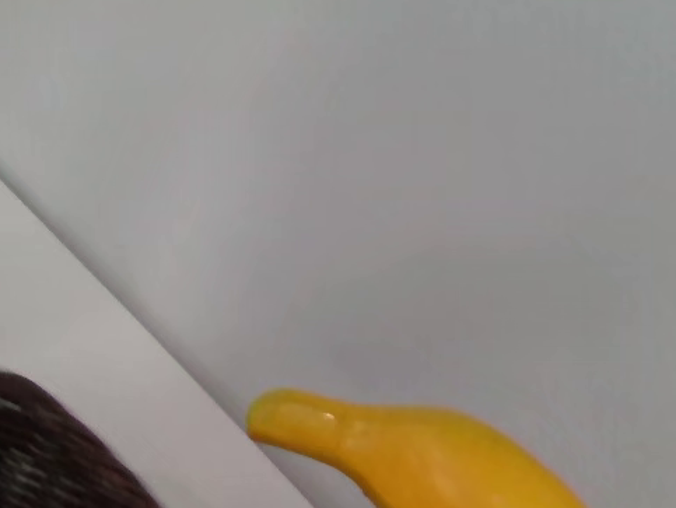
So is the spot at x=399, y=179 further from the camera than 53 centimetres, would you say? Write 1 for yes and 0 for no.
0
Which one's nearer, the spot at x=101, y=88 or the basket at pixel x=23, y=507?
The basket at pixel x=23, y=507.
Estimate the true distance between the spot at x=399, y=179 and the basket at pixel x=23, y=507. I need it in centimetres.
About 23.1 centimetres.
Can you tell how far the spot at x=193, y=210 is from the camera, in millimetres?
About 528 millimetres.
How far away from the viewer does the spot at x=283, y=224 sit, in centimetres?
About 48.4 centimetres.
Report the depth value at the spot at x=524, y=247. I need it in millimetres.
About 393 millimetres.
